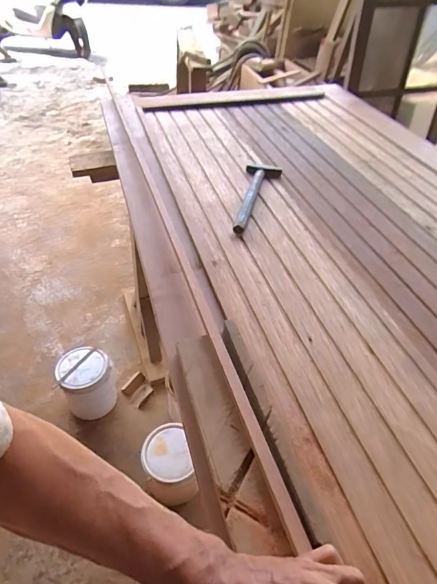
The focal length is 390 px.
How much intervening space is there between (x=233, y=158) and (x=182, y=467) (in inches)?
34.95

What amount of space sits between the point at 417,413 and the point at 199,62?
2.05 m

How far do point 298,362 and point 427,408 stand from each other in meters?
0.18

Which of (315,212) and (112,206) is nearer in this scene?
(315,212)

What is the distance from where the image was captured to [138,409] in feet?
4.77

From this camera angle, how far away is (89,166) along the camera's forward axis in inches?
43.12

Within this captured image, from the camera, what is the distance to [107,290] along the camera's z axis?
190.4cm

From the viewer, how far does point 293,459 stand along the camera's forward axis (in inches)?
17.10

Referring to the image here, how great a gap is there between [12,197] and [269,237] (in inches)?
86.12

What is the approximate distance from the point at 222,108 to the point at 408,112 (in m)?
1.28

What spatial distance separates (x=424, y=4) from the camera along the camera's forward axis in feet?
5.31

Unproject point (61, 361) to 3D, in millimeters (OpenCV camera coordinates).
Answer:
(-554, 243, 1375)

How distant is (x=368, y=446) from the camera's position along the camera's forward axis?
491mm

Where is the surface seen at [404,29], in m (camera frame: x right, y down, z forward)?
(0.797, -1.121, 1.672)

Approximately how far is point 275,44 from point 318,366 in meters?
2.40

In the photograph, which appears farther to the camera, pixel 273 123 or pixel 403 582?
pixel 273 123

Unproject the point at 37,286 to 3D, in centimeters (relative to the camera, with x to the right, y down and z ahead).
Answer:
(-87.6, -2.8, 189.4)

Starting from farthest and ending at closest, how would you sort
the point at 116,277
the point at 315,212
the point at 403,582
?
the point at 116,277 → the point at 315,212 → the point at 403,582

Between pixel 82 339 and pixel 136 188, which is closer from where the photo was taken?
pixel 136 188

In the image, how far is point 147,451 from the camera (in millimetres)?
1176

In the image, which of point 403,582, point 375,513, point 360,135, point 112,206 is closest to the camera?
point 403,582

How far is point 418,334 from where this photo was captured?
0.62m

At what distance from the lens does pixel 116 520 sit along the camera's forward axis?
1.057ft
